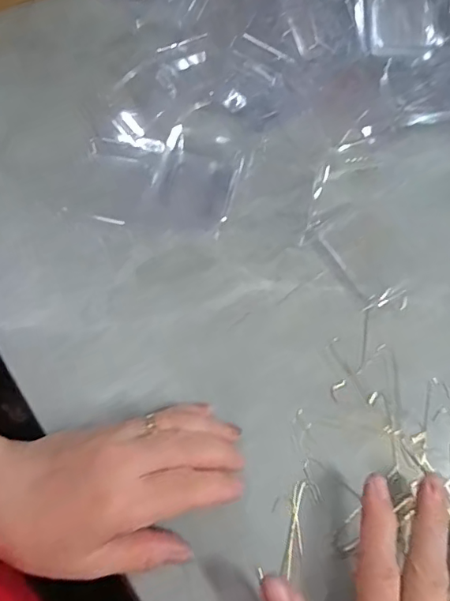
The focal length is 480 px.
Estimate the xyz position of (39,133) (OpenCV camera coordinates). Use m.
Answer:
(-0.174, -0.156, 0.413)

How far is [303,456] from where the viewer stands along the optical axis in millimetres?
359

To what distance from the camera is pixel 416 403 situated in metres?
0.383

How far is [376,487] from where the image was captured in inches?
13.09

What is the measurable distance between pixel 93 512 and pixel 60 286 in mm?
157

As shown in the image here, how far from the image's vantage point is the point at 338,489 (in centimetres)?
35.7

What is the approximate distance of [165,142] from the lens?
0.413 metres

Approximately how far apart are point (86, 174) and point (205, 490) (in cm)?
25.8

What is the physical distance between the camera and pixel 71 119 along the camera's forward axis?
0.417 metres

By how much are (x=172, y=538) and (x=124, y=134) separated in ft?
0.984

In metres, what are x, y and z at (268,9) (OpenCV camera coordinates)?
(0.046, -0.296, 0.441)

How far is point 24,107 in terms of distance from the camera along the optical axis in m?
0.423

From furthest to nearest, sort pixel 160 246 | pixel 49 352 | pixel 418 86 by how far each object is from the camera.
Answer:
pixel 418 86
pixel 160 246
pixel 49 352

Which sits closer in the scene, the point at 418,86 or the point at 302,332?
the point at 302,332

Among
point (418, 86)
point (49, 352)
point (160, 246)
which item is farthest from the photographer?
point (418, 86)

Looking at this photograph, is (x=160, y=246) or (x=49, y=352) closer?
(x=49, y=352)

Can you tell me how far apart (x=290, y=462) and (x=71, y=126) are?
321mm

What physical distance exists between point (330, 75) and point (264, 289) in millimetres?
238

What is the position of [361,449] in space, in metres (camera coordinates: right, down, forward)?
(0.085, 0.088, 0.365)

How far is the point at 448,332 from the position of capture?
1.332 feet

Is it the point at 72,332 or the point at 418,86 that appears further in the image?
the point at 418,86

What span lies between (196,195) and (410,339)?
0.196m

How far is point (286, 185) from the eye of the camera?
42.5cm
